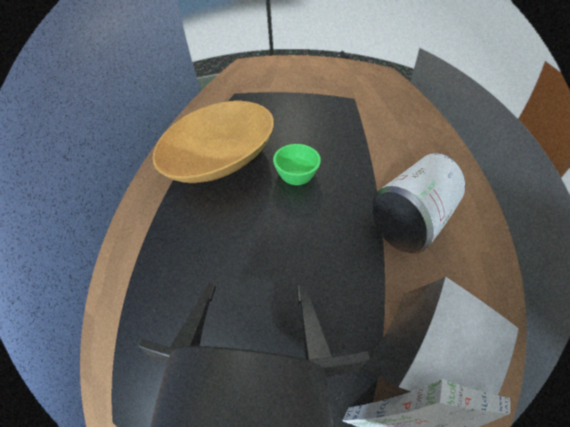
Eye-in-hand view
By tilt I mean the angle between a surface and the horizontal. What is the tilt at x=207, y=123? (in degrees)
43
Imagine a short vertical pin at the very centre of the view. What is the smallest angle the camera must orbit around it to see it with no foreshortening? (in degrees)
59
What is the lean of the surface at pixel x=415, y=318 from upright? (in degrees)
0
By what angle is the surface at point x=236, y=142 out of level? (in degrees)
1
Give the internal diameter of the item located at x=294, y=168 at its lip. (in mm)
51
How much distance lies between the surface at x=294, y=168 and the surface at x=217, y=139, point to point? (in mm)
146
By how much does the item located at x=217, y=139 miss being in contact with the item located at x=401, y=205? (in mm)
134
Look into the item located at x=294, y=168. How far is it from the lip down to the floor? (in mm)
19
